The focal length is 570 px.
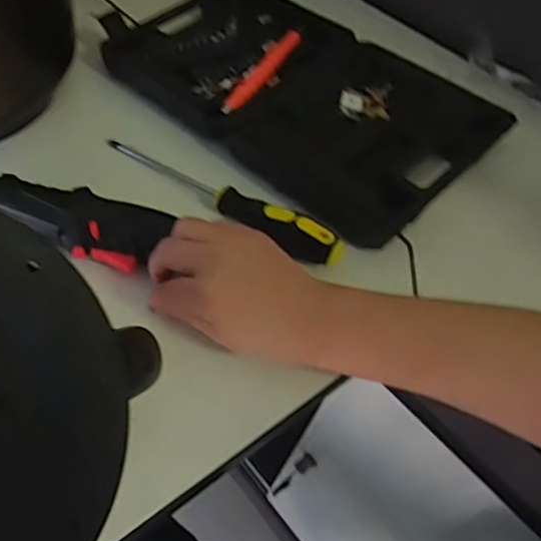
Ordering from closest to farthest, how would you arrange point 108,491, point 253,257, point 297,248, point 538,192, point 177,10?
point 108,491, point 253,257, point 297,248, point 538,192, point 177,10

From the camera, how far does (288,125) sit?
52.0cm

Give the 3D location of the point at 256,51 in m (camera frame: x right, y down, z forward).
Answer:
(-0.018, -0.222, 0.586)

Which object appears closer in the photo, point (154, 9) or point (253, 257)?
point (253, 257)

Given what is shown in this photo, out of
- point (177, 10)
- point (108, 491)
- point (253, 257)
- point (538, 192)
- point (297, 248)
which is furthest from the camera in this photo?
point (177, 10)

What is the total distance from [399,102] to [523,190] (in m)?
0.131

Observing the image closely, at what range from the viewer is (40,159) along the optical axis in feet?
1.556

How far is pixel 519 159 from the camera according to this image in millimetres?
561

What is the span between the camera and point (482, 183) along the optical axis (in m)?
0.553

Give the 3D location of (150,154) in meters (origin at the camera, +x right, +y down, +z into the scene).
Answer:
(-0.108, -0.103, 0.496)

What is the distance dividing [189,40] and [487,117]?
0.934 ft

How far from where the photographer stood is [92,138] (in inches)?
19.57

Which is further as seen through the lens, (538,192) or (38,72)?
(538,192)

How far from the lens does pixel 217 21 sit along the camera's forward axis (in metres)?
0.596

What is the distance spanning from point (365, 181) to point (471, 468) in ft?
0.873

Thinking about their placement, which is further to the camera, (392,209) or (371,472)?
(371,472)

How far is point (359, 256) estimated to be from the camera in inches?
18.42

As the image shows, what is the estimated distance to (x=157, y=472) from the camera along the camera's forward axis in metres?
0.405

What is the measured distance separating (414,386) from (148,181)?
260mm

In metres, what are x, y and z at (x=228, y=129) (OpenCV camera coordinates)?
(-0.040, -0.124, 0.504)

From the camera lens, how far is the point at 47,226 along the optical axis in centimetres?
39.2

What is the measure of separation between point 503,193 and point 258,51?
0.263m

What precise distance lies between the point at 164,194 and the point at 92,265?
101 millimetres
